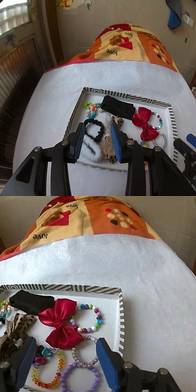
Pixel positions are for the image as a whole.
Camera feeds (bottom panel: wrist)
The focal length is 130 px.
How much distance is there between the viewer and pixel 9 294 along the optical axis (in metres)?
0.313

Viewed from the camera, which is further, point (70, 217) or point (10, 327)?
point (70, 217)

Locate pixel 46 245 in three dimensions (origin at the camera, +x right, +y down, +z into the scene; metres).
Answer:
(-0.156, -0.162, 0.369)

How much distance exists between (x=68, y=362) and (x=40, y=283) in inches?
8.83

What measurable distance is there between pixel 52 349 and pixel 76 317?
86 millimetres

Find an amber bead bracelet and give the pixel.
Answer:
(48, 373)

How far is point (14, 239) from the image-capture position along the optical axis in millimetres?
620

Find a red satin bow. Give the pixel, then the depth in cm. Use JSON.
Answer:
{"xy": [62, 325], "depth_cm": 23.3}

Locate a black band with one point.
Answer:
(31, 301)

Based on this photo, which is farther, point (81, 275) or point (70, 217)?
point (70, 217)

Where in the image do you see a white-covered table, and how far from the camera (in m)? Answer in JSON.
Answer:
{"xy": [143, 293], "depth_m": 0.313}

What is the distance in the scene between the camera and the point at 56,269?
0.336 metres

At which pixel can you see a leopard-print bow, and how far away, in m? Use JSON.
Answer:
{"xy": [20, 325], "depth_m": 0.230}

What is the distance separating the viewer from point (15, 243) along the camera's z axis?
64.2cm

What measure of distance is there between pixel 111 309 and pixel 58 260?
203mm

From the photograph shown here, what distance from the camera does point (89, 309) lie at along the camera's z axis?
0.916 feet

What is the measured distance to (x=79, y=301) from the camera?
29.5 centimetres

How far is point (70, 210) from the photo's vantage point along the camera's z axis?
0.476 meters

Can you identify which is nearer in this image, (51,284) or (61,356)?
(61,356)

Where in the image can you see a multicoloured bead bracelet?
(87,318)

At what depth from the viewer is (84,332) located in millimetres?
239

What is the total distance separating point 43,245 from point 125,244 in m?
0.261

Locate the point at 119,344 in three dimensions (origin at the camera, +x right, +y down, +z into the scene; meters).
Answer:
(0.041, 0.085, 0.205)
